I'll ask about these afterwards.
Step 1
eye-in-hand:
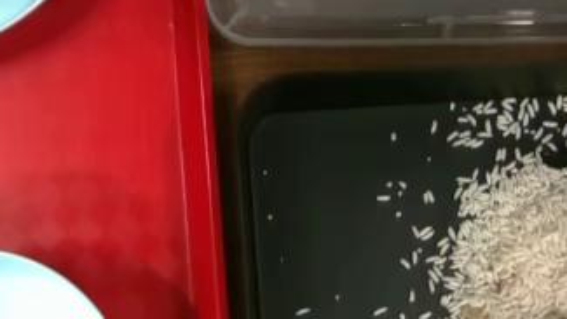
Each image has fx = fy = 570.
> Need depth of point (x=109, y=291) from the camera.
~25.1cm
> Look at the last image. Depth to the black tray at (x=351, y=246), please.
~26.8cm
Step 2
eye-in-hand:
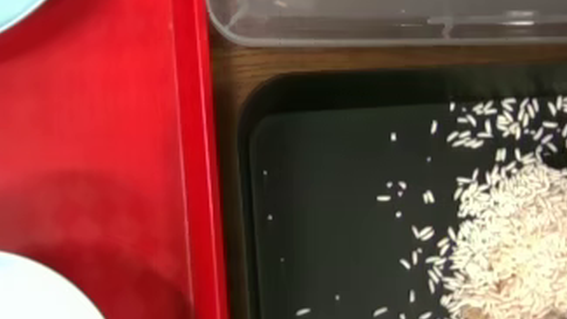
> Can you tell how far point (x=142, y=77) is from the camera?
~26.0cm
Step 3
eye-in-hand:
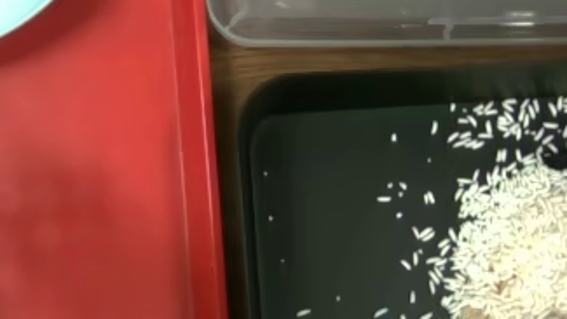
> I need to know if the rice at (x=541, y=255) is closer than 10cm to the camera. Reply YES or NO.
NO
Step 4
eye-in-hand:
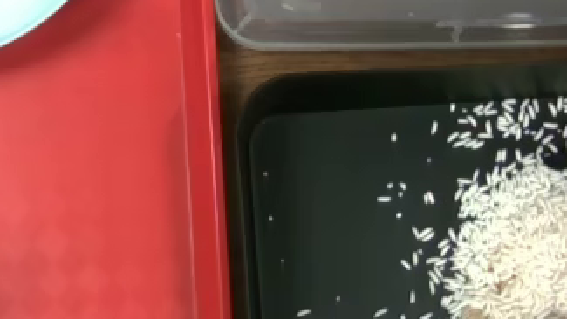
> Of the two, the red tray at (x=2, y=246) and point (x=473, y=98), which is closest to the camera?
The red tray at (x=2, y=246)
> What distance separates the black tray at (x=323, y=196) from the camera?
~26.9cm
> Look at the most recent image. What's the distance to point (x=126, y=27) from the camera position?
~26.2cm
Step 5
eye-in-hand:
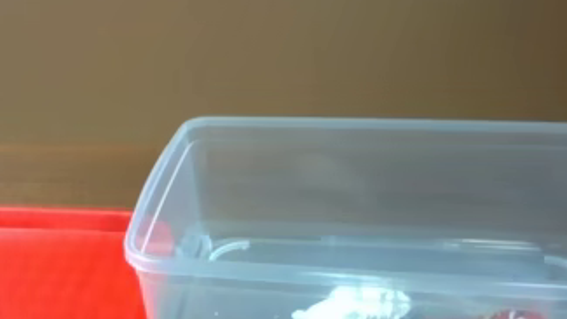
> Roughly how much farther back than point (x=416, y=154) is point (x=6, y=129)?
~20.3cm
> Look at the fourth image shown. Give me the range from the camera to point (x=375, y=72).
~27.0cm
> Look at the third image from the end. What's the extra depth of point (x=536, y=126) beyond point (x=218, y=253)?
~4.4cm
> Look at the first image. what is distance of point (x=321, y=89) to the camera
~27.2cm
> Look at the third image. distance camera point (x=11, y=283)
~24.1cm
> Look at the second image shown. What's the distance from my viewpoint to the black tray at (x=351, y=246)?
~26.8cm
